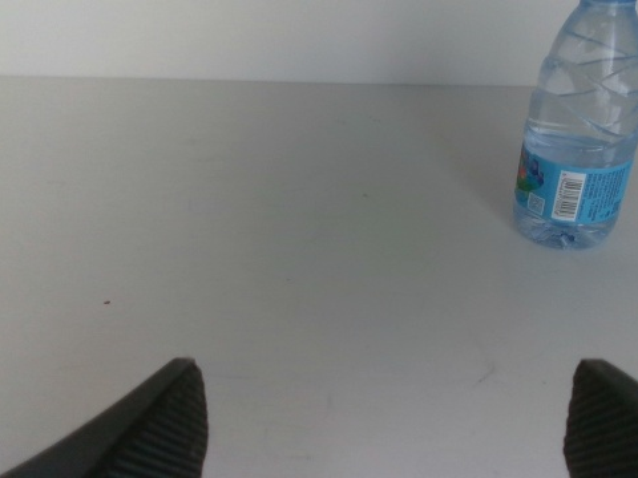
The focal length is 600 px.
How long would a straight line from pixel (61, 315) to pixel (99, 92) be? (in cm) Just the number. 33.1
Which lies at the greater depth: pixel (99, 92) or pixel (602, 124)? pixel (99, 92)
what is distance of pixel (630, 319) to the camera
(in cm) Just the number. 33.7
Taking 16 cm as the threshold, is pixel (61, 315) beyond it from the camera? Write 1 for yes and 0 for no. 1
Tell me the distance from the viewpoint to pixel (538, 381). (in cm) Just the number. 30.4
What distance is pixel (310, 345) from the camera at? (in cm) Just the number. 33.1
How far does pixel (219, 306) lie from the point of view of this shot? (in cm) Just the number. 36.0
